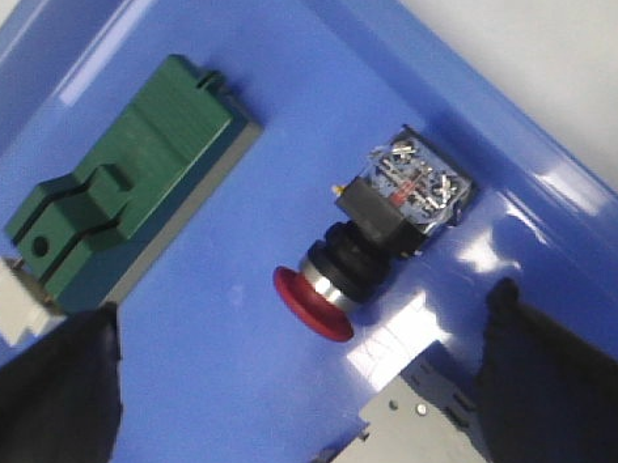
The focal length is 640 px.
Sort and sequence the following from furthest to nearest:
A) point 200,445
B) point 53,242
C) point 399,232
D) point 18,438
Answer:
point 200,445, point 53,242, point 399,232, point 18,438

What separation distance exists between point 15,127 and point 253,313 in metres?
0.152

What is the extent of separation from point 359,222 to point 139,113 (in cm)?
10.3

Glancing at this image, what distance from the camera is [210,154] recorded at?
0.254 m

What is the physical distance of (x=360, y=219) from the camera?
0.734ft

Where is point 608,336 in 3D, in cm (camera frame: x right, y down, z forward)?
(10.2, 3.6, 22.5)

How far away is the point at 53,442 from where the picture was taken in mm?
87

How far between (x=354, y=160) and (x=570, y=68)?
3.34 inches

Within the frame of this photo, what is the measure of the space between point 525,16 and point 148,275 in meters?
0.190

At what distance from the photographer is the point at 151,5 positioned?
289mm

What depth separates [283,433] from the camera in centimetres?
26.8

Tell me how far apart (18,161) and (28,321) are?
0.093 meters

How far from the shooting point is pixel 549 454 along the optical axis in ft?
0.303

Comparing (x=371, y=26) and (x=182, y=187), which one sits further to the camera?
(x=182, y=187)

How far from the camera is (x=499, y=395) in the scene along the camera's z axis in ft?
0.357

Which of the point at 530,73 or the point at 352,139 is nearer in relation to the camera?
the point at 530,73

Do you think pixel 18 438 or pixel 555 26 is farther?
pixel 555 26

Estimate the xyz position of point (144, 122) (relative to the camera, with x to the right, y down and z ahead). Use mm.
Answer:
(-66, -44, 256)

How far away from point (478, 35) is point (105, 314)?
18.7 cm

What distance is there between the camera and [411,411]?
213 mm

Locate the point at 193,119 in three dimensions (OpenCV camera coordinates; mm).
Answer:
(-46, -44, 250)

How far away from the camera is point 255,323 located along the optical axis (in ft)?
0.895

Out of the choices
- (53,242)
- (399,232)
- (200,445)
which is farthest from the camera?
(200,445)
